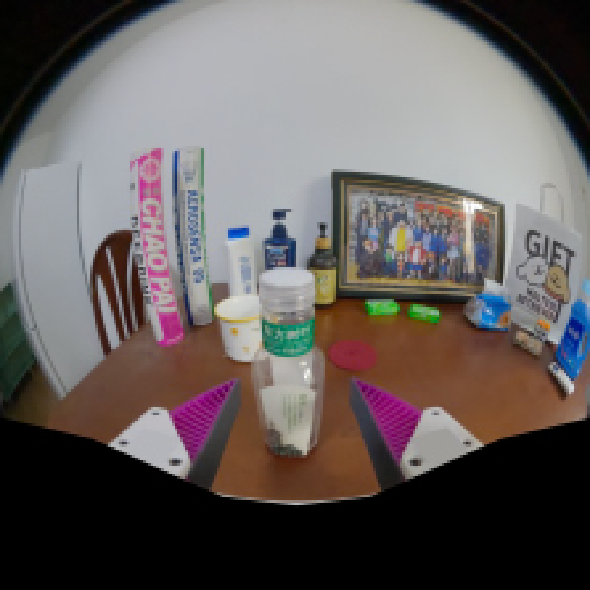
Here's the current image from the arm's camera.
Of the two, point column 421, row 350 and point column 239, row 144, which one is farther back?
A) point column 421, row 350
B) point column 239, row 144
B

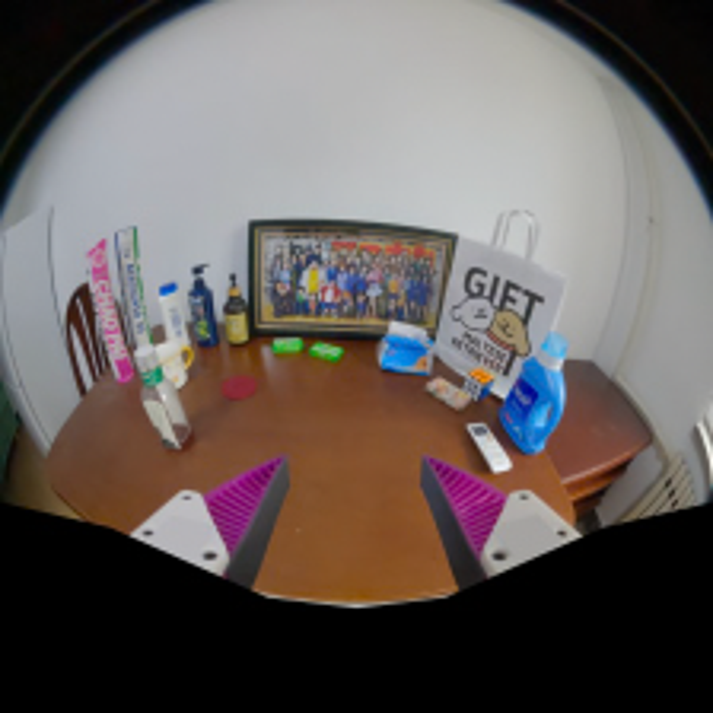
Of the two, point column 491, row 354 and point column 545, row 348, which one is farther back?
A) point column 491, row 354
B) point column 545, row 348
A

